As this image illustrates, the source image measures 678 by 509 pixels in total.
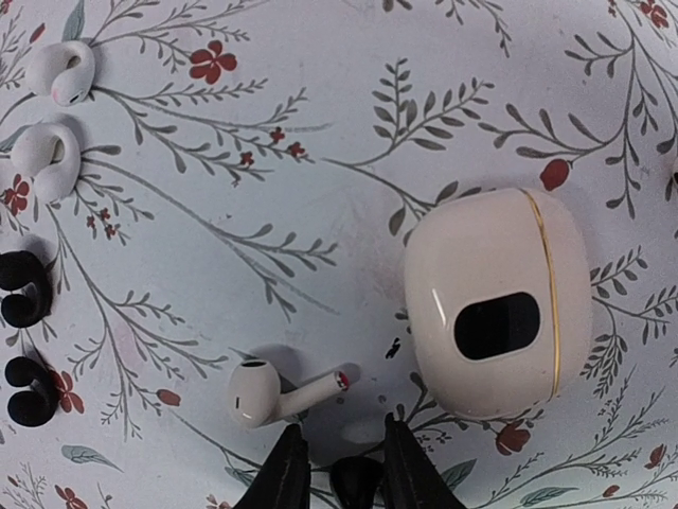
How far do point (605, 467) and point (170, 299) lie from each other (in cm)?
16.1

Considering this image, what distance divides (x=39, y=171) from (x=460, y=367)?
0.424ft

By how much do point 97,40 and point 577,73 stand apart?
0.156 meters

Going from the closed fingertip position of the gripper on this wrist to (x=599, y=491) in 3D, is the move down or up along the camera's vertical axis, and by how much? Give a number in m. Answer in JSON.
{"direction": "down", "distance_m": 0.040}

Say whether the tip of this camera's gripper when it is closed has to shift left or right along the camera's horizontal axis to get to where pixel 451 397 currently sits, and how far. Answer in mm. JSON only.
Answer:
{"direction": "right", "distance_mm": 23}

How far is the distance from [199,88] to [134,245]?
0.159ft

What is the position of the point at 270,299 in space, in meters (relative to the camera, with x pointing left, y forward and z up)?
(0.018, 0.092, -0.012)

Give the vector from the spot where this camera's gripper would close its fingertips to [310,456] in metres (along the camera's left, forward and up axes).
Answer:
(0.010, 0.002, -0.008)

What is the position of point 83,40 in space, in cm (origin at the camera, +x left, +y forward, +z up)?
(9.0, 8.9, 7.4)

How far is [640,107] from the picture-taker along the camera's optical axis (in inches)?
3.30

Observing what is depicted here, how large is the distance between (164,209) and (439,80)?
8.3cm

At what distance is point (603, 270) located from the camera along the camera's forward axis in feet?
0.289

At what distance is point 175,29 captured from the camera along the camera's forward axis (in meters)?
0.088

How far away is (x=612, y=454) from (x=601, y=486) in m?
0.015

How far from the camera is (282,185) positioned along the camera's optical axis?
0.090m

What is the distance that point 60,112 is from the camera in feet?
0.298

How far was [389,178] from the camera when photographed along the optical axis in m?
0.089

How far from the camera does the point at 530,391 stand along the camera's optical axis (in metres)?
0.069

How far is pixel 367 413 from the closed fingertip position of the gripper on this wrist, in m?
0.010

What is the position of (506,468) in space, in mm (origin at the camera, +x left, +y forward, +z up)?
(-53, 93, -69)

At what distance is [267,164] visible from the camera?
0.090 metres

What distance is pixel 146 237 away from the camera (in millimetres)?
92
